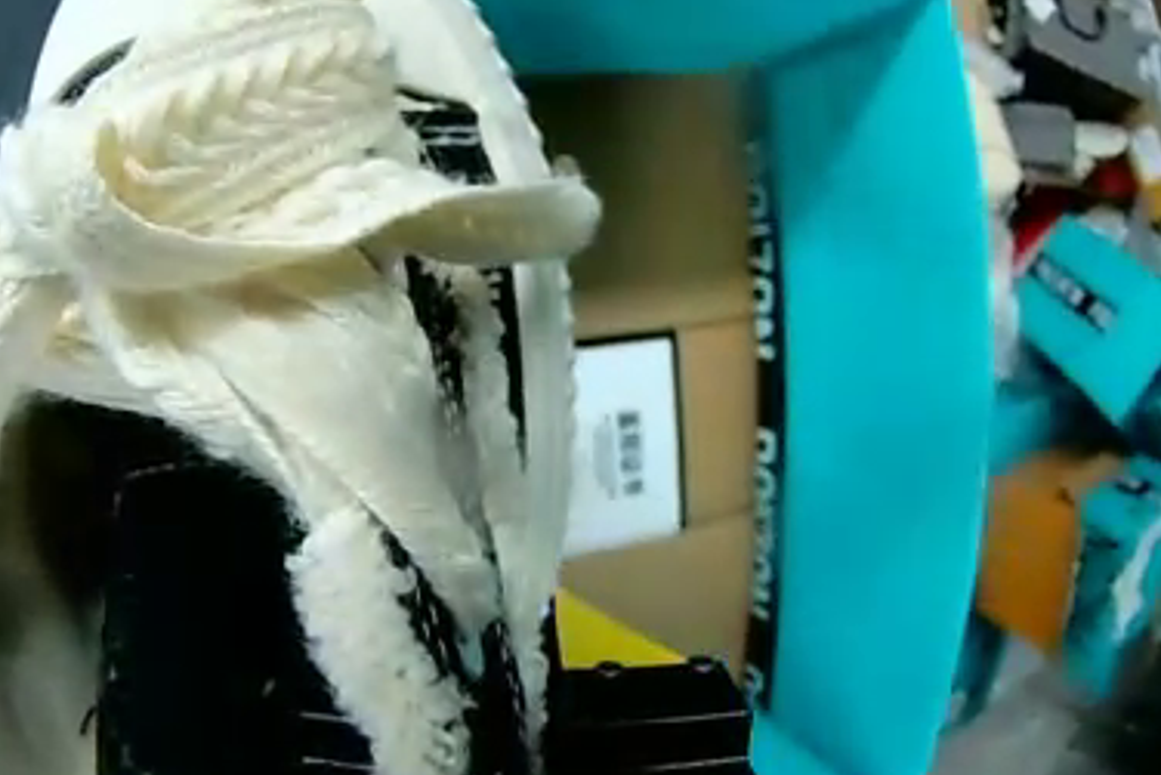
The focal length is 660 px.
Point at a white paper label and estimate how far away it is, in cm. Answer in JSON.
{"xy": [625, 421], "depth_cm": 34.0}
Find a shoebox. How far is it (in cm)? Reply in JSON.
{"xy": [816, 285], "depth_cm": 29.0}
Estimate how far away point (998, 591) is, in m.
1.025
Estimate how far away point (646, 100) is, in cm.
32.0
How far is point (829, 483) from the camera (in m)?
0.296
